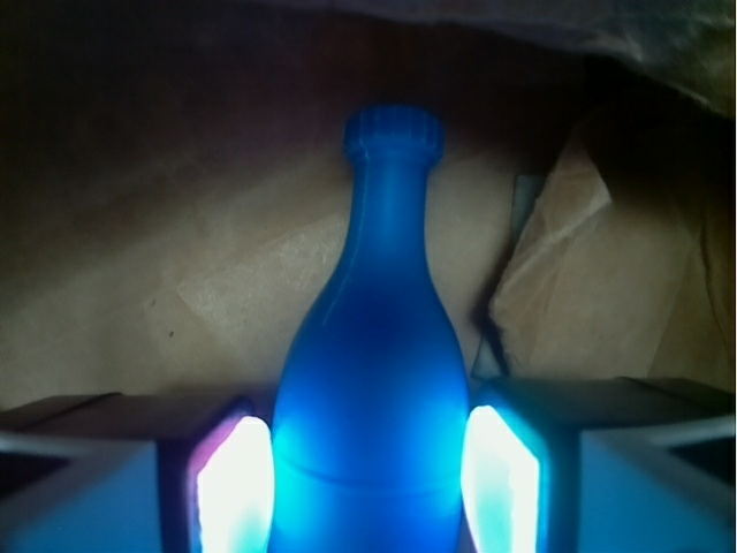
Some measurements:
Input: What depth would a depth sensor at the camera report for the surface at x=296, y=135? A rough figure will do. Reply in plain English.
Output: Somewhere near 8 cm.
Input: From the surface at x=628, y=242, how far is the surface at x=276, y=78? A rough figure will do. Reply in plain English.
Output: About 8 cm apart.
Input: what depth is the surface at x=187, y=142 at
A rough figure will do. Reply in plain English.
Output: I'd say 8 cm.
Input: how far away is the surface at x=628, y=242 from the camera in this shot
A rough figure will do. Reply in plain English.
Output: About 8 cm.
